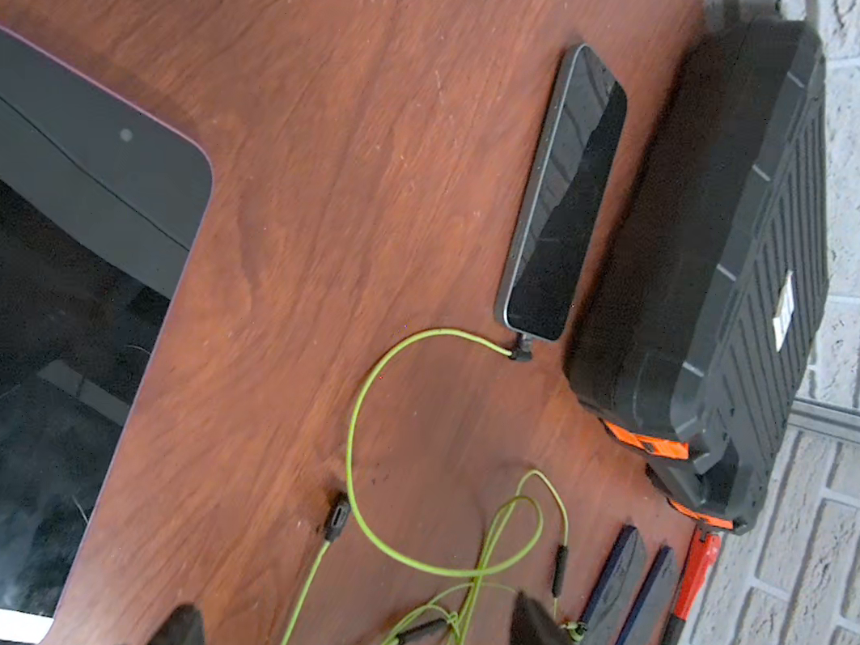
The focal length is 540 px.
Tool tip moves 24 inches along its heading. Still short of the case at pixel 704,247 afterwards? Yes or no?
no
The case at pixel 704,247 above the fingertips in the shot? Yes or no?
yes
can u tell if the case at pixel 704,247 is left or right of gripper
right
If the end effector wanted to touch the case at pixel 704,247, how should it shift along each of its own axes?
right: 8.2 inches; down: 1.2 inches; forward: 9.7 inches
